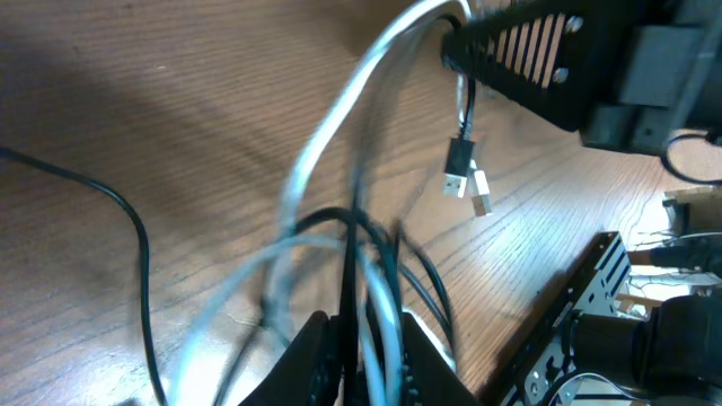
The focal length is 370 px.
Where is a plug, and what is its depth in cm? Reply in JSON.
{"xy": [459, 152], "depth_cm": 21.0}
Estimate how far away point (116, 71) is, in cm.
19.6
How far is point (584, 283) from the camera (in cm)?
42.1
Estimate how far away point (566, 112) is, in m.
0.16
